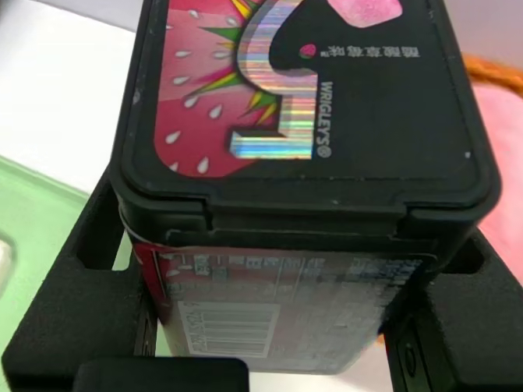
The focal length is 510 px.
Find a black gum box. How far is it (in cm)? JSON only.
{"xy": [306, 174], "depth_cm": 6.4}
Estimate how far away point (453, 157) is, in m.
0.066
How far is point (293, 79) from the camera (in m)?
0.073
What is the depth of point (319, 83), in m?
0.073
